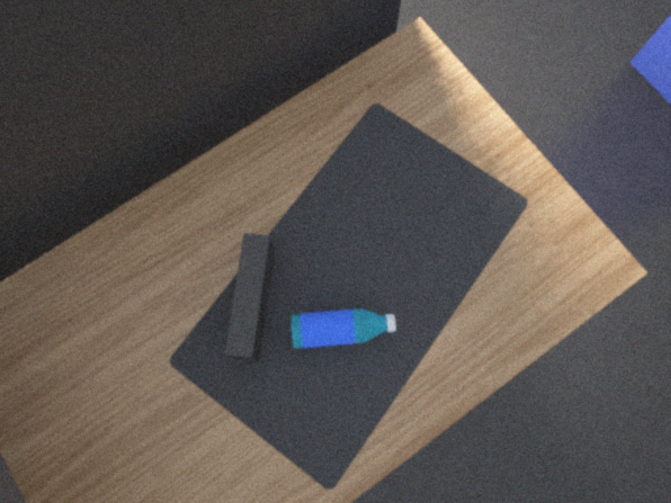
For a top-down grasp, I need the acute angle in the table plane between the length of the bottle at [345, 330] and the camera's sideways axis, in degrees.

5

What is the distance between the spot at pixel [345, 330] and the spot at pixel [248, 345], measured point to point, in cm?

16

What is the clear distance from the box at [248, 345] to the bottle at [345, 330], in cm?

5

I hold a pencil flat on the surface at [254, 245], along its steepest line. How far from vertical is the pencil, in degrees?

90

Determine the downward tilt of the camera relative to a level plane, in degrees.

75

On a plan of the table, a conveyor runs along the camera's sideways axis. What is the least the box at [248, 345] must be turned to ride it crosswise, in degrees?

9

